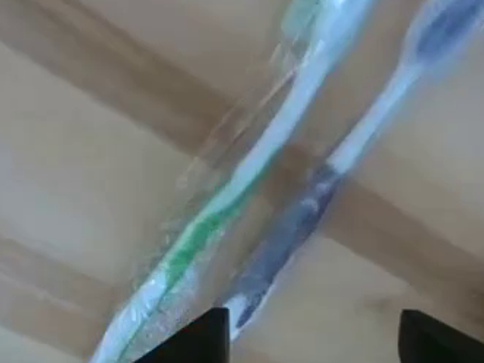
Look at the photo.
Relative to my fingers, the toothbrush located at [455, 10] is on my right.
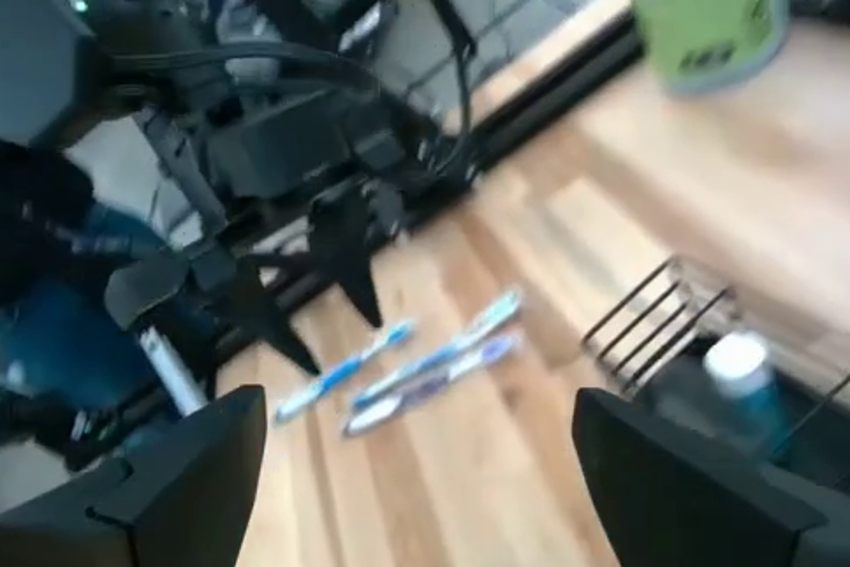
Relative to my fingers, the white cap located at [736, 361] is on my right.
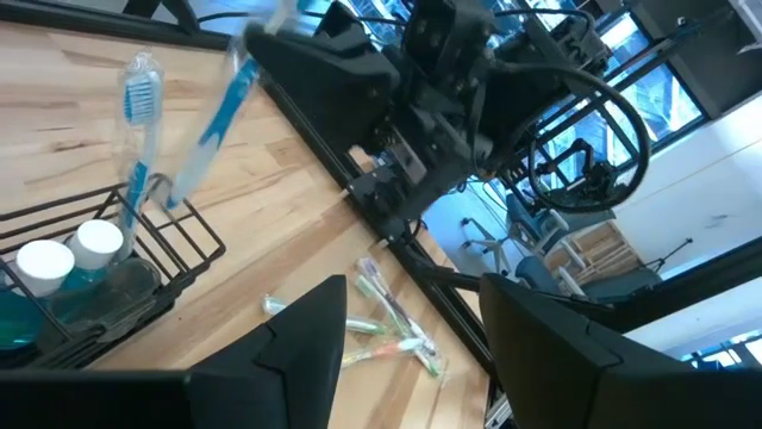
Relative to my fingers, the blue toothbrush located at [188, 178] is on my left.
